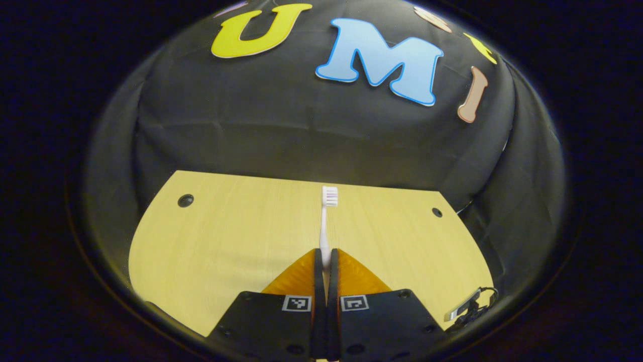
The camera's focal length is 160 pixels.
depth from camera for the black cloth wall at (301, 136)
49.8 cm
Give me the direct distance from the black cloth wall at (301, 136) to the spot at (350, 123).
16.3 cm
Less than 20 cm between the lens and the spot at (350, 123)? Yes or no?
No
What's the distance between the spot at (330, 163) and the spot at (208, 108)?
51.3 cm
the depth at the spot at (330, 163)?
56.7 cm
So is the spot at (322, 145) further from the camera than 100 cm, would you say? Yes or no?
No
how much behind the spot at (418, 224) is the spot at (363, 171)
12.4 cm
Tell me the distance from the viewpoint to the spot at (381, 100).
41.0 cm
